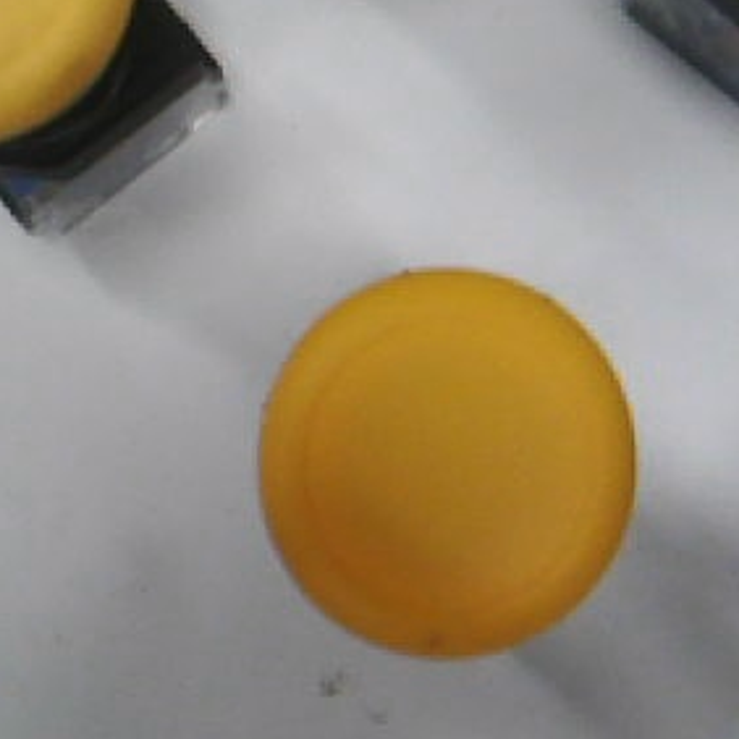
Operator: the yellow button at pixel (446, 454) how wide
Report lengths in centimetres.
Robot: 3.7 cm.
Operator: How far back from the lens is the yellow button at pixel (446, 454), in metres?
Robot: 0.126 m.
